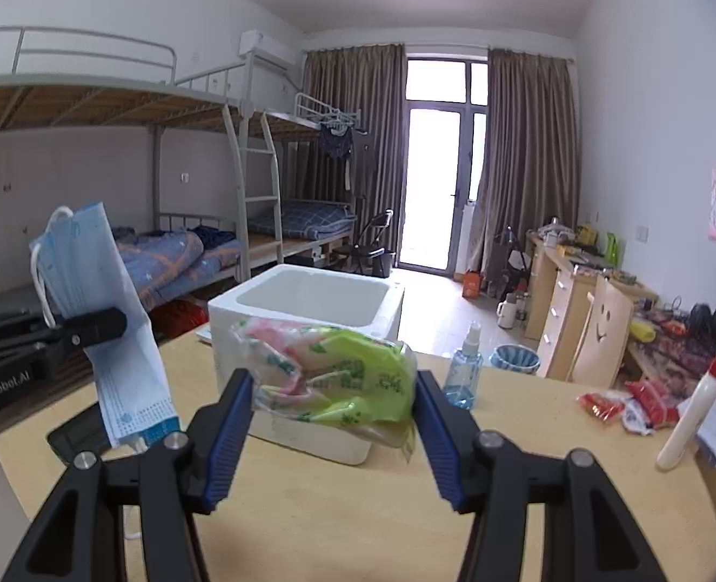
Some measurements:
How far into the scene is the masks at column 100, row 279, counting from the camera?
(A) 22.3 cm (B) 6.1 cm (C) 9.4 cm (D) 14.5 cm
D
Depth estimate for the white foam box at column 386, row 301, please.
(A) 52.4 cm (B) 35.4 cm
B
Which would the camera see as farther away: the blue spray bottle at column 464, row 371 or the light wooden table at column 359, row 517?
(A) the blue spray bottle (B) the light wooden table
A
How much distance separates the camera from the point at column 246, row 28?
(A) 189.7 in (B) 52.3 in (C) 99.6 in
C
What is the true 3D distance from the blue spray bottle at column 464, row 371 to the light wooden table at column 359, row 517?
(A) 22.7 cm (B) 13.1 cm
A
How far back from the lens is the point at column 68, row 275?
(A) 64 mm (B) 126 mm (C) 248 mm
B
